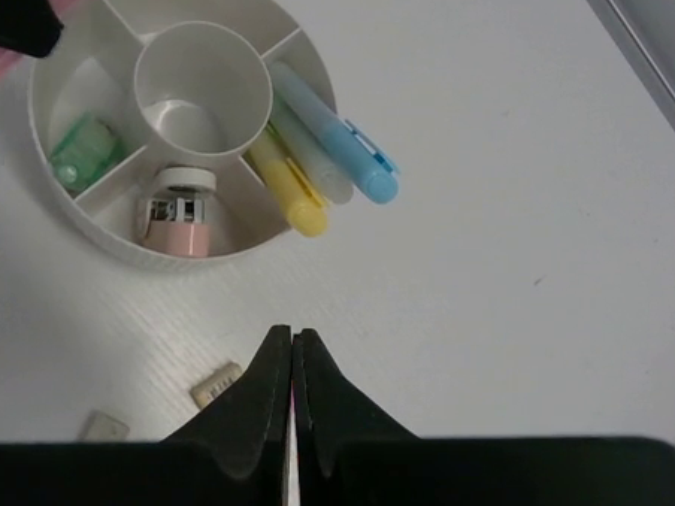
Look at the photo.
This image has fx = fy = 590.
- Quick one: point (87,496) or point (303,181), which is farther out from the camera? Reply in plain English.
- Of the pair point (303,181) and point (87,496), the one farther out is point (303,181).
- farther from camera: point (133,269) than point (348,285)? Write 1 for yes and 0 for no.
- 0
- Please report the distance between the lens and point (371,5). Reply in plain English.
- The range from the camera to point (371,5) is 43.5 cm.
- What's the camera depth reading for point (427,411)? Reply in plain English.
- The z-distance from the camera to point (427,411) is 41.0 cm.
